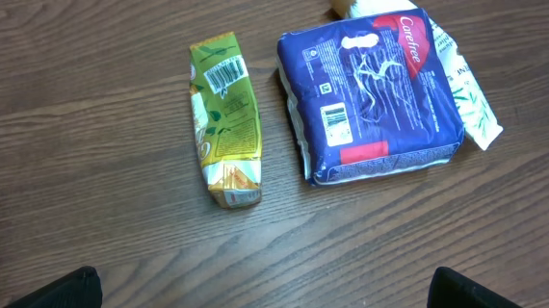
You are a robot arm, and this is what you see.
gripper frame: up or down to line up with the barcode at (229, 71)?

up

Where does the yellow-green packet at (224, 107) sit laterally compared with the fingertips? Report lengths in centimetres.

left: 2.7

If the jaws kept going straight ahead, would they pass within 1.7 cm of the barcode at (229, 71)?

No.

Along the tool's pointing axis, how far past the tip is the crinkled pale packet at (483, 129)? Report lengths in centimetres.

18.8

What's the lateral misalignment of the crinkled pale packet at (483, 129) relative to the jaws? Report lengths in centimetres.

right: 19.5

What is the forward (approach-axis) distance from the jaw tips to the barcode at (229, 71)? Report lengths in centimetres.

18.3

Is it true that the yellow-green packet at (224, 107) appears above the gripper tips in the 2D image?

Yes.

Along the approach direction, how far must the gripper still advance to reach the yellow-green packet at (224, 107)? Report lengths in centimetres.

17.7

